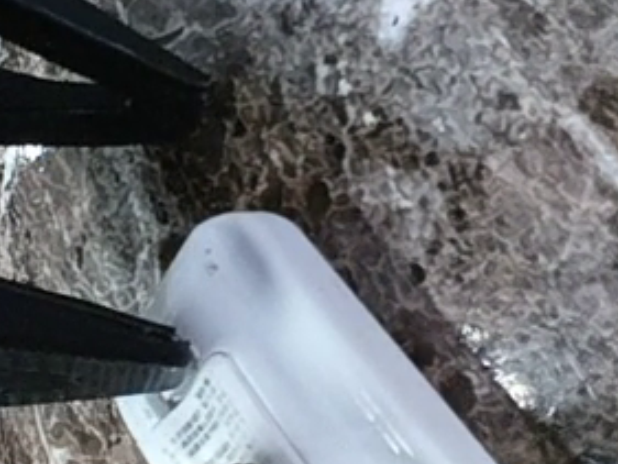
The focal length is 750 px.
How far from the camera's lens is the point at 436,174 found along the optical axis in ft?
0.368

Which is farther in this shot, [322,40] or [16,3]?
[322,40]

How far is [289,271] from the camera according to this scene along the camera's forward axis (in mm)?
113

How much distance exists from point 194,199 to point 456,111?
5.8 cm

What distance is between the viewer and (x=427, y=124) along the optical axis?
113 millimetres

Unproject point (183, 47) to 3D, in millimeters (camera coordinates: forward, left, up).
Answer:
(149, 26, 38)

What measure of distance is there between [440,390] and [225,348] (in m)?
0.032

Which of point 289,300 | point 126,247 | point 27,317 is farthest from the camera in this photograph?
point 126,247

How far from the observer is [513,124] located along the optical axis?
104 millimetres

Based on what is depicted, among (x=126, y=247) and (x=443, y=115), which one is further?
(x=126, y=247)

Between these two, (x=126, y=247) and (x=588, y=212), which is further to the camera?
(x=126, y=247)

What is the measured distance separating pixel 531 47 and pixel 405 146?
0.081 ft

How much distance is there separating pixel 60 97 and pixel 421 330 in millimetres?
76

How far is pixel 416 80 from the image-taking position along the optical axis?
11.5cm

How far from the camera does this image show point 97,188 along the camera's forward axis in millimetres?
166

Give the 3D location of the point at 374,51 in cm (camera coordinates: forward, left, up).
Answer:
(11.9, -1.1, 2.9)

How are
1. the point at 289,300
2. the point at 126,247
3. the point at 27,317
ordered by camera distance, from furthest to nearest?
1. the point at 126,247
2. the point at 289,300
3. the point at 27,317

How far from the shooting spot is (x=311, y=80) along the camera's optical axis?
5.04 inches

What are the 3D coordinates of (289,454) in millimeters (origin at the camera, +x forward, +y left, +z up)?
(99, 2, -30)

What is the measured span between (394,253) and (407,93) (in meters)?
0.025

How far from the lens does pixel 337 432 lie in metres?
0.098

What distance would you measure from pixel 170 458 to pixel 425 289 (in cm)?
4.7

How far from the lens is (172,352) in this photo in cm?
10.3
